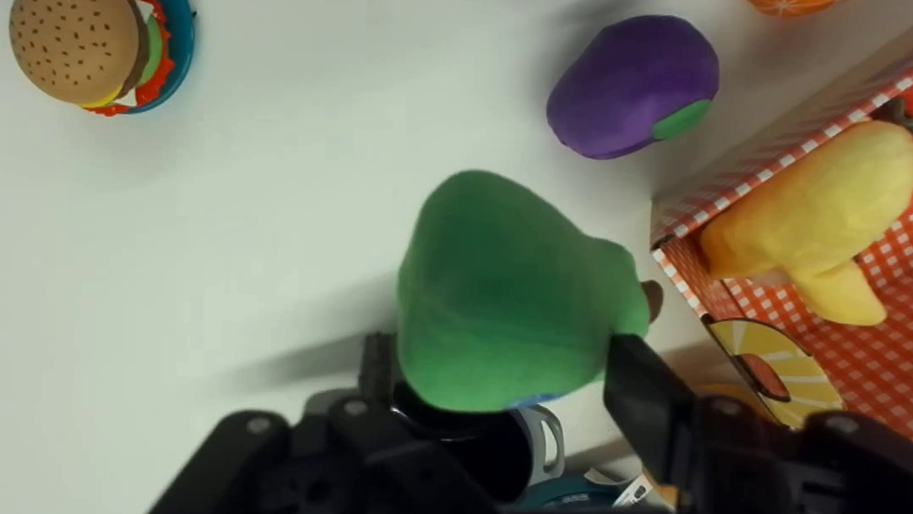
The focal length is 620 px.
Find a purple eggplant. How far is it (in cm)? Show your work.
Position in the image: (632, 86)
Endpoints: (608, 26), (653, 143)
Apparent span = √((653 − 608)² + (143 − 26)²) = 125 px
Physical span ≈ 6.5 cm
Distance from the camera = focal length × physical span / apparent span = 620 × 6.5 / 125 = 32.2 cm
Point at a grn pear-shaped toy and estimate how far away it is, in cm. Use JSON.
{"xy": [505, 288], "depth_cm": 14.5}
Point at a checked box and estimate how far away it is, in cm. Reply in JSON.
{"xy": [777, 166], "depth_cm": 28.5}
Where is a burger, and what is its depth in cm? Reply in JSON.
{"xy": [76, 43], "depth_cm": 31.8}
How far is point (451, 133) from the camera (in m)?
0.38
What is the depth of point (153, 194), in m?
0.41
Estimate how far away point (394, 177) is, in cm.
39.5
